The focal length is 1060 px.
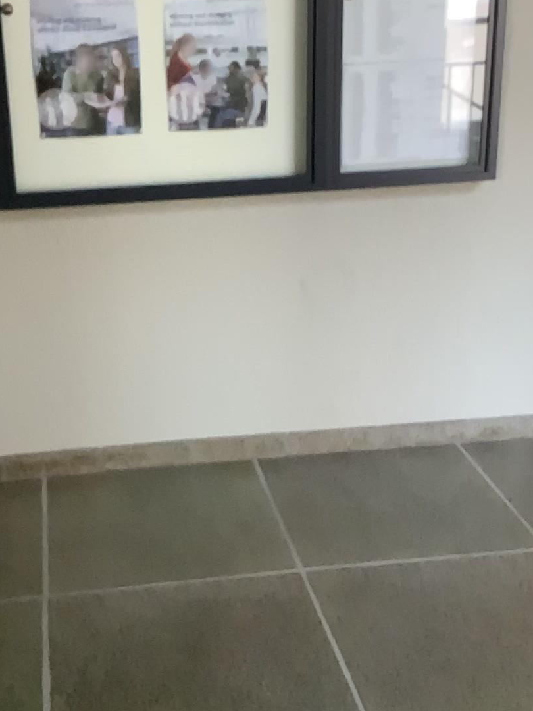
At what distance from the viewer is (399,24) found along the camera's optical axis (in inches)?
121

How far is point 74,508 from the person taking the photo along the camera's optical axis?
123 inches

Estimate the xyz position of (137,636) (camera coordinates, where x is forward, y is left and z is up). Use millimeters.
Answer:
(2567, 309, -670)

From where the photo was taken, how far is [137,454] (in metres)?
3.38

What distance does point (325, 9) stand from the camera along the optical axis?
9.87 ft

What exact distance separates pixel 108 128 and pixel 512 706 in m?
1.83

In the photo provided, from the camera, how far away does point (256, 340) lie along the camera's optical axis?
132 inches

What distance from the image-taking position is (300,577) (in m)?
2.82

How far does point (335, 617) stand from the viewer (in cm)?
266

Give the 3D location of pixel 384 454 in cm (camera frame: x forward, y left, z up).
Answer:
(347, -38, -31)

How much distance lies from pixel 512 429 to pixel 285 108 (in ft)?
4.37

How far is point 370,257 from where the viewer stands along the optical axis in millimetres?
3335

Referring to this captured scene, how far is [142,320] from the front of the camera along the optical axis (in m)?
3.26

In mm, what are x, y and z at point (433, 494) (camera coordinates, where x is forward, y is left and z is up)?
(3242, -496, -409)
